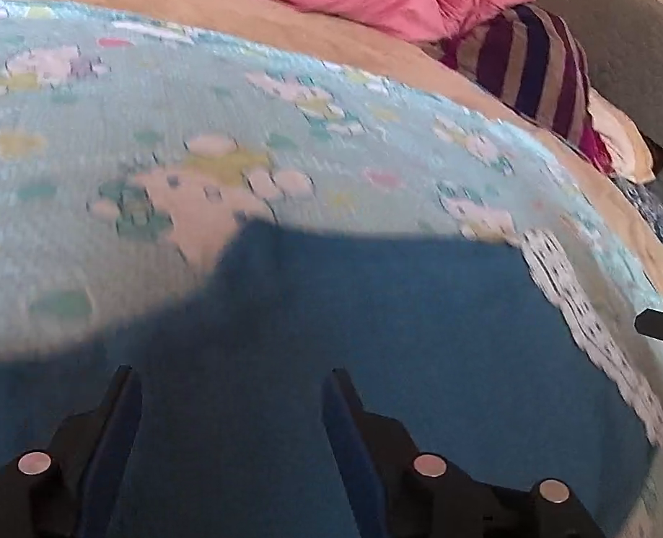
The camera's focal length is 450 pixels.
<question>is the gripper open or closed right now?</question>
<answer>it's open, with a clear gap between its two fingers.</answer>
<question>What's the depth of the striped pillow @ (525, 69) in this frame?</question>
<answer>About 0.86 metres.</answer>
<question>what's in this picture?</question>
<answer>a piece of dark blue cloth with white lacy trim lies on a light blue blanket with cartoon animal prints, with a striped pillow and something pink in the background and a black gripper in front.</answer>
